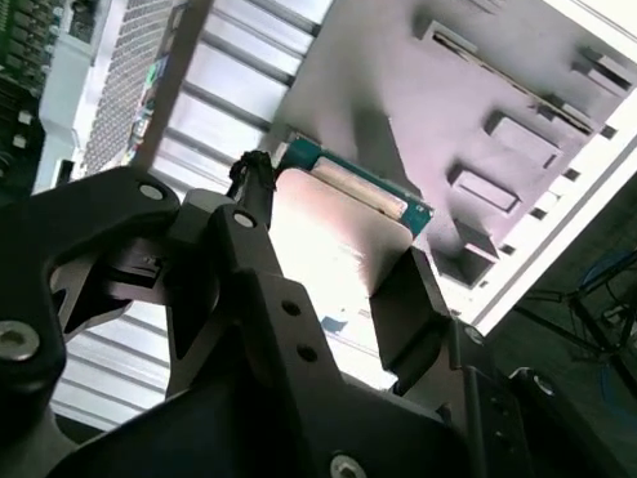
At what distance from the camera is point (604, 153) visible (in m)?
0.41

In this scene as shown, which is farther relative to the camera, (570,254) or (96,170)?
(570,254)

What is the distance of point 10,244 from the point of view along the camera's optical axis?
0.249 feet

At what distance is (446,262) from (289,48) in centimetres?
21.6

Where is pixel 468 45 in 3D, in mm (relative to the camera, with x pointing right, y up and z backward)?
(99, 127, -346)

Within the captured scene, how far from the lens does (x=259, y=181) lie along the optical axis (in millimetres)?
137

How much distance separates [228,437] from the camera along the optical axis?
0.07 meters

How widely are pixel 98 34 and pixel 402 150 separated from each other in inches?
9.84

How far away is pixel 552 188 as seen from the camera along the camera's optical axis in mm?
426

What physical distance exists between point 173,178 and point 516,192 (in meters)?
0.28

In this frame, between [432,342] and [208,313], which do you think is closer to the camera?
[208,313]

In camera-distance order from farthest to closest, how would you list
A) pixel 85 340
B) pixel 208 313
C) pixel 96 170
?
pixel 85 340 → pixel 96 170 → pixel 208 313

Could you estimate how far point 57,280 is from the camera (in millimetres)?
81

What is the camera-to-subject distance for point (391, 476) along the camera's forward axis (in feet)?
0.24

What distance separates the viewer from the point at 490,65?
0.37 m

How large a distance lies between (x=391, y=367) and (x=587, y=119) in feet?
1.01

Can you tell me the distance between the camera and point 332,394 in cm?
7.5

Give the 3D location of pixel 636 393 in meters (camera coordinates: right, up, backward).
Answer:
(0.644, -0.314, -1.044)

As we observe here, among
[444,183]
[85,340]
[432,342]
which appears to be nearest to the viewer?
[432,342]

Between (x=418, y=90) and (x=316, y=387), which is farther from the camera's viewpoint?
(x=418, y=90)

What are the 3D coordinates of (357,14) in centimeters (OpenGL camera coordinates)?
(2.7, 15.4, -35.8)

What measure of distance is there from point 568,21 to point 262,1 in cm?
20.9

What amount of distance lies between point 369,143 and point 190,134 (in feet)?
0.47
